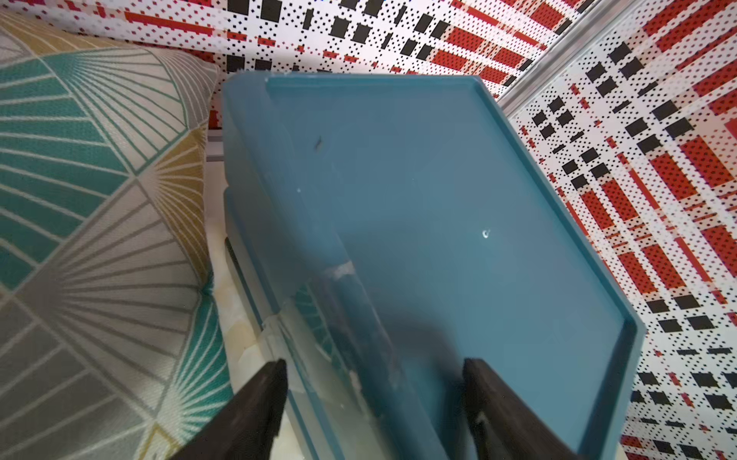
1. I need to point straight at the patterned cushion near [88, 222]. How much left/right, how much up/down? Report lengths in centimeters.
left 14.0 cm, up 3.3 cm
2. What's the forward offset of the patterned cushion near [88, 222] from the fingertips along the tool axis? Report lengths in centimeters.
5.2 cm
